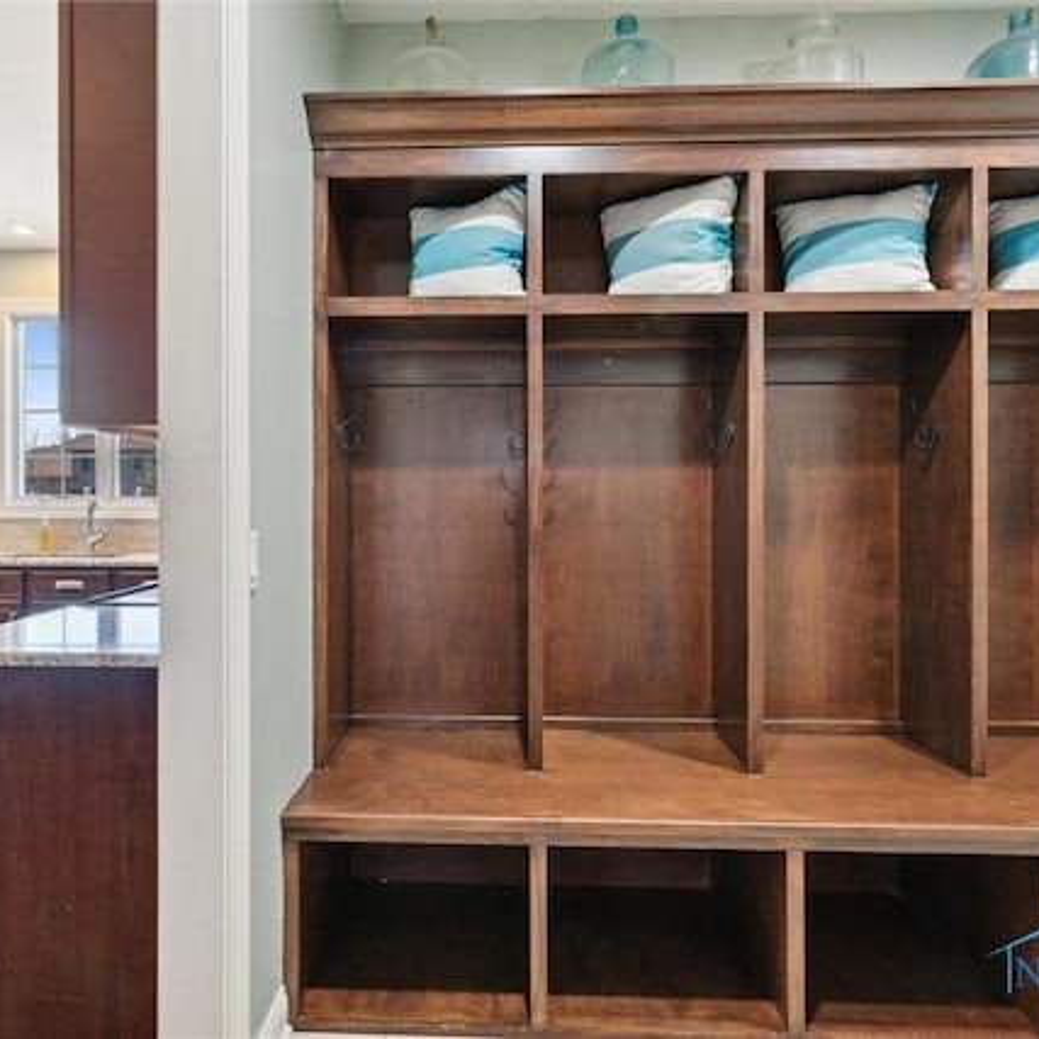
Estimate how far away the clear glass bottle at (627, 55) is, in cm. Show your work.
Edge pixels: (581, 66), (674, 66)
True size ≈ 22.0 cm
Apparent size = 674 - 581 = 93 px
Focal length ≈ 850 px
Depth = focal length * true size / apparent size = 850 * 22.0 / 93 = 201.1 cm
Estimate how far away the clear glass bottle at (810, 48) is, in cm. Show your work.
Edge pixels: (742, 67), (863, 67)
True size ≈ 28.4 cm
Apparent size = 863 - 742 = 121 px
Depth = focal length * true size / apparent size = 850 * 28.4 / 121 = 199.5 cm
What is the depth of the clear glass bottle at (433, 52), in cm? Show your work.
Edge pixels: (387, 74), (476, 75)
True size ≈ 21.5 cm
Apparent size = sqrt((476 - 387)^2 + (75 - 74)^2) = 89 px
Depth = focal length * true size / apparent size = 850 * 21.5 / 89 = 205.3 cm
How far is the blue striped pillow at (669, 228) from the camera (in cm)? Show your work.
Edge pixels: (601, 233), (734, 233)
True size ≈ 29.7 cm
Apparent size = 734 - 601 = 133 px
Depth = focal length * true size / apparent size = 850 * 29.7 / 133 = 189.8 cm
